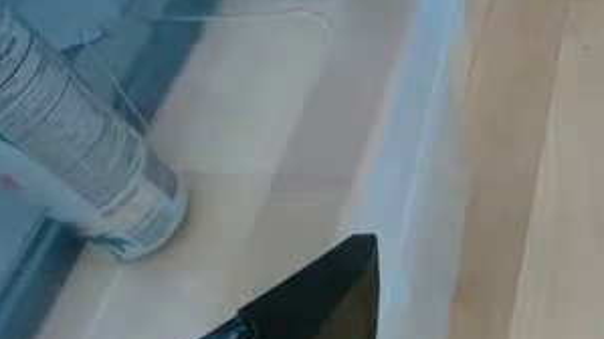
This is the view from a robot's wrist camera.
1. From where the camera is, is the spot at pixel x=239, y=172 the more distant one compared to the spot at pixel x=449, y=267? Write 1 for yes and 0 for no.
1
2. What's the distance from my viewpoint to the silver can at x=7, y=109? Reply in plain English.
Roughly 27.7 cm from the viewpoint.
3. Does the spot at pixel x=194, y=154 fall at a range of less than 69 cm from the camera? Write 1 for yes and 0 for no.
1
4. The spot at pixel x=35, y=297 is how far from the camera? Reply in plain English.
I'd estimate 38.1 cm.
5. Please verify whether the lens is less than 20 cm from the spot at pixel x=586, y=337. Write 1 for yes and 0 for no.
0
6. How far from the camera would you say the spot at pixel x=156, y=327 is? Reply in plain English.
About 34.4 cm from the camera.
